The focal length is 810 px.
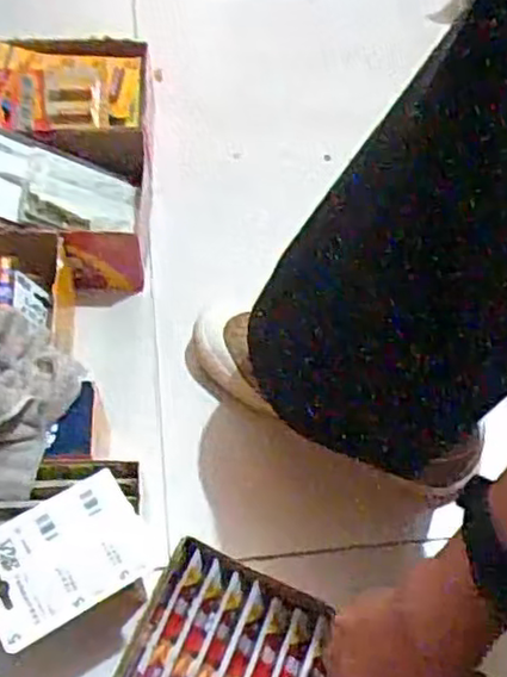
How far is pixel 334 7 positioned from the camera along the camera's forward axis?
1.034 m

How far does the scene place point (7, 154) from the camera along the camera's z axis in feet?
2.493

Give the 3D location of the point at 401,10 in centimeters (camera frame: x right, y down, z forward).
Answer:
(18.9, -42.1, 103.9)

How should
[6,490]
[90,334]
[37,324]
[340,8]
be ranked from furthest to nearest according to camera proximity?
1. [340,8]
2. [90,334]
3. [37,324]
4. [6,490]

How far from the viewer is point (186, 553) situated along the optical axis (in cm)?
59.7

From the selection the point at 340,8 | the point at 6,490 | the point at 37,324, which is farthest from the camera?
the point at 340,8

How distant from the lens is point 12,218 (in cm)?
73.9

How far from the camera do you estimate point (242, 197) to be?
0.882 meters

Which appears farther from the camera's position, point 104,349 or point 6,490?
point 104,349

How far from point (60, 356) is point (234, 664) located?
0.276 metres

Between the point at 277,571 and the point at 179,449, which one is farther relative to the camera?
the point at 179,449

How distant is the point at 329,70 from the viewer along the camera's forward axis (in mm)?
1068

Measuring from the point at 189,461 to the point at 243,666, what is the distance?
26.5 cm

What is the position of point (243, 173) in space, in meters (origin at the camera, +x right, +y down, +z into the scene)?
(-0.011, -0.183, 0.896)

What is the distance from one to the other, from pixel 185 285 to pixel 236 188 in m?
0.132

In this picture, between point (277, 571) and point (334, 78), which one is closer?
point (277, 571)

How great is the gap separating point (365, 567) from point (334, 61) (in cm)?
68.4

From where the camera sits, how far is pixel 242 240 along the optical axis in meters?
0.866

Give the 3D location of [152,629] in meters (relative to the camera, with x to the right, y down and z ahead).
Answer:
(-0.073, 0.210, 0.576)

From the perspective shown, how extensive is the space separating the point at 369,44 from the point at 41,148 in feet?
1.624

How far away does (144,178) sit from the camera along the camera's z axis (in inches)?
33.22

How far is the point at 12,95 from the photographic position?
32.94 inches

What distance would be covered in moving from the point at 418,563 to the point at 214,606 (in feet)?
0.595
